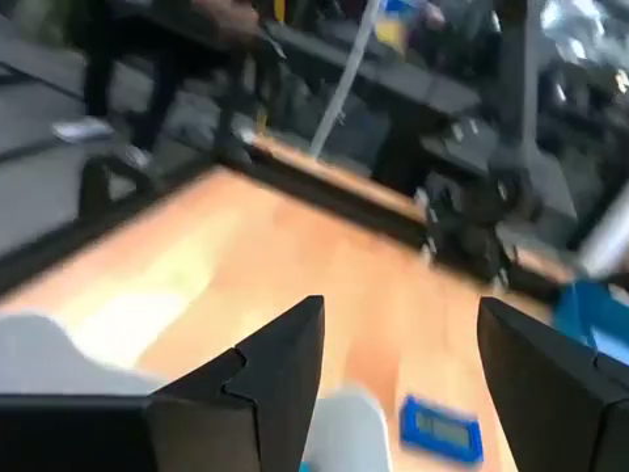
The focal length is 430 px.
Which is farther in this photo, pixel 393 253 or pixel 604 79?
pixel 604 79

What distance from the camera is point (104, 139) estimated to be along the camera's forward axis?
250.4cm

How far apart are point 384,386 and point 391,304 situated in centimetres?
11.7

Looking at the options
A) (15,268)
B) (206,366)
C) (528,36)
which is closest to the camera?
(206,366)

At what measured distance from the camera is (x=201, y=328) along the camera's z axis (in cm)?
34.6

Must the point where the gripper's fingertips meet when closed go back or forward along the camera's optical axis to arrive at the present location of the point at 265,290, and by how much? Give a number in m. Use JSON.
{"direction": "forward", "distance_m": 0.302}

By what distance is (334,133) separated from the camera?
981 millimetres

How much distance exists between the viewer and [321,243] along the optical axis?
0.519m

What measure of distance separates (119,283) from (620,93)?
366.8 cm

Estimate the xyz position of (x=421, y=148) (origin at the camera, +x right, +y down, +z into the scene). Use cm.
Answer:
(23.5, -19.1, 91.0)

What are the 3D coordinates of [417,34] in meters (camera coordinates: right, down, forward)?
(0.307, -0.598, 1.235)

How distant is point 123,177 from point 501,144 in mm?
444

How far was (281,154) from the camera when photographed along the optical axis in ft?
2.265

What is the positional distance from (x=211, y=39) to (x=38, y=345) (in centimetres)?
172.0

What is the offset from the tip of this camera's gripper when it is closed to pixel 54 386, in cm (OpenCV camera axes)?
(-14.7, 5.3, 11.0)

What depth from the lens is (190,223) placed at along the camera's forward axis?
1.527 feet

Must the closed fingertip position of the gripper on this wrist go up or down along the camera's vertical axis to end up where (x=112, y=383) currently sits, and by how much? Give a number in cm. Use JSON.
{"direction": "down", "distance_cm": 5.5}

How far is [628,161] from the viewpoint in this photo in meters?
2.954

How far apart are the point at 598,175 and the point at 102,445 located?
12.508 feet

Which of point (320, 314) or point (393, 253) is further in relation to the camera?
point (393, 253)

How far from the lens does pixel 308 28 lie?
102.3 cm

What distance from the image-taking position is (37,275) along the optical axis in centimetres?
34.0

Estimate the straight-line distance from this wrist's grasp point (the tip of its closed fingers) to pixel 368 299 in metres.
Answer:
0.347

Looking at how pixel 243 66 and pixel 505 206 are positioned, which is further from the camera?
pixel 243 66

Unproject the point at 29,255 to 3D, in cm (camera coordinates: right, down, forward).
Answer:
(-20.9, 1.4, 33.6)

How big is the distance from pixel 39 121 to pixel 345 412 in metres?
2.803

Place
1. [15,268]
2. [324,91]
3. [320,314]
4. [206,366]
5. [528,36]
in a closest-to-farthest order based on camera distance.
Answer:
[206,366] → [320,314] → [15,268] → [528,36] → [324,91]
